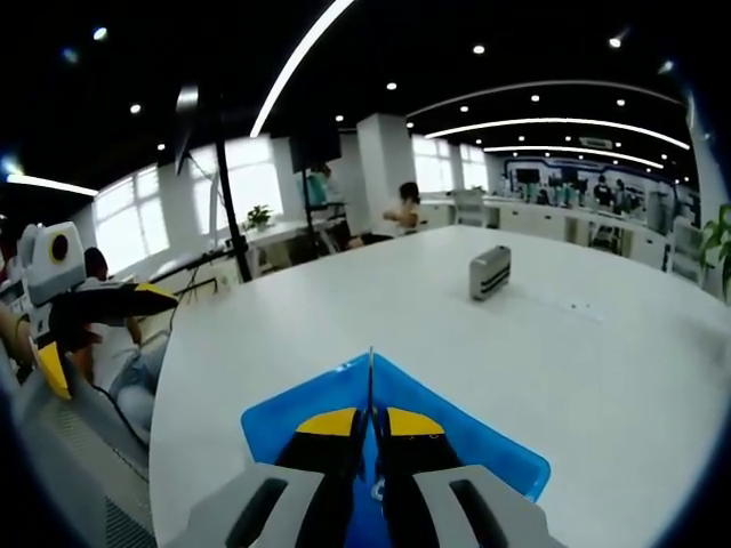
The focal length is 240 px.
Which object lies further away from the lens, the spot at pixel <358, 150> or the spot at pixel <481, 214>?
spot at pixel <358, 150>
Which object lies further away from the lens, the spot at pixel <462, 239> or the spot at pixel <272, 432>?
spot at pixel <462, 239>
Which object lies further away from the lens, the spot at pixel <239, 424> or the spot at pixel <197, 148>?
spot at pixel <197, 148>
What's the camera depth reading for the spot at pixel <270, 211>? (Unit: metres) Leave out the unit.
2.88
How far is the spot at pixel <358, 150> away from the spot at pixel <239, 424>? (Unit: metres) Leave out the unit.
5.15
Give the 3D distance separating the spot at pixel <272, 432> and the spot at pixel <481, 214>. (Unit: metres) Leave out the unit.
2.95
